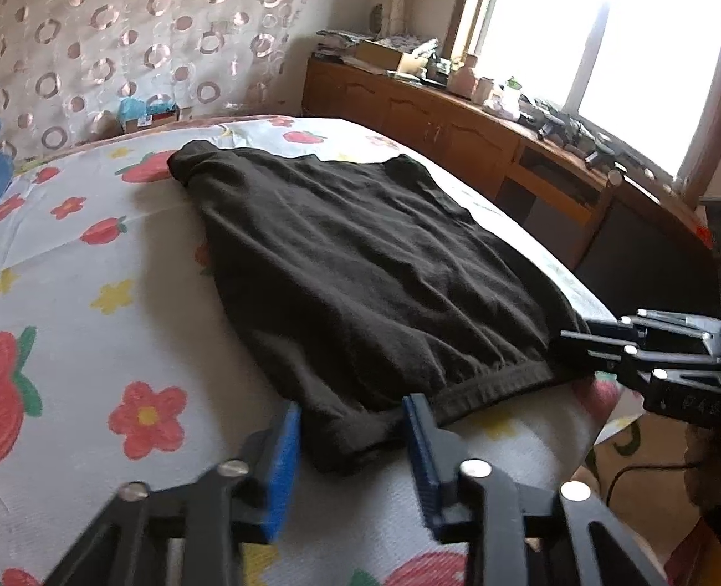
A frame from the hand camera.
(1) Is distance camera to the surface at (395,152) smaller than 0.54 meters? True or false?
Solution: true
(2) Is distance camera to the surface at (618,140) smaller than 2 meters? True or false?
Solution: true
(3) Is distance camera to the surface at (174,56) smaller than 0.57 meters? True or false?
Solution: false
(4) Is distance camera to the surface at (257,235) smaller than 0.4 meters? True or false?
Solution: true
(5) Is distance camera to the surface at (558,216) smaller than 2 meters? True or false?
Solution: true
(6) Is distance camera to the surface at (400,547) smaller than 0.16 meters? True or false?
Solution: true
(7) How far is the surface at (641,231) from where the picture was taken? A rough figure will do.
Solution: 0.52 meters
